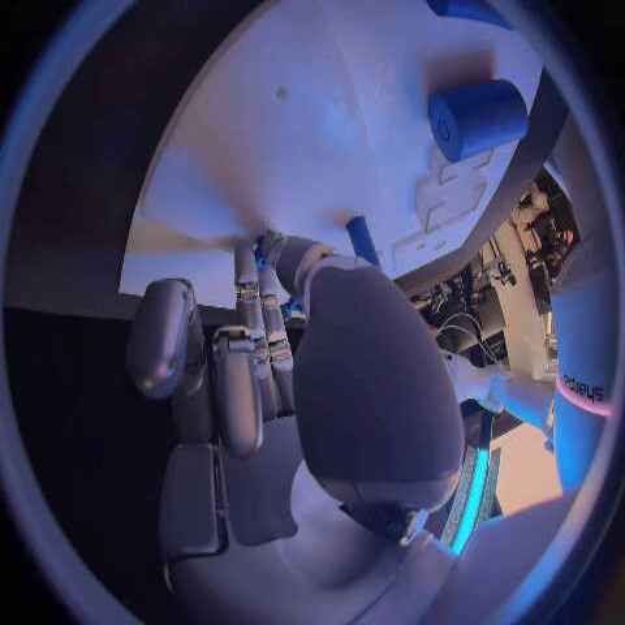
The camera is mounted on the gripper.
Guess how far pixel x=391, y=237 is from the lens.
about 18.2 centimetres
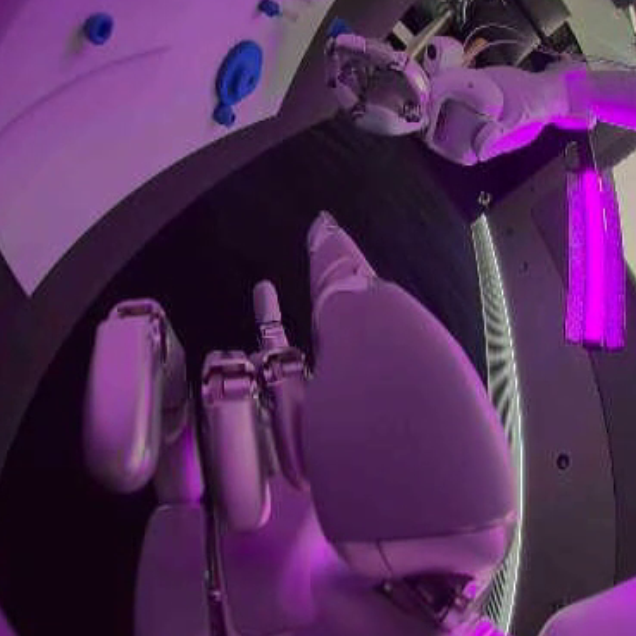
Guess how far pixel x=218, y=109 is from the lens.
about 20.5 centimetres
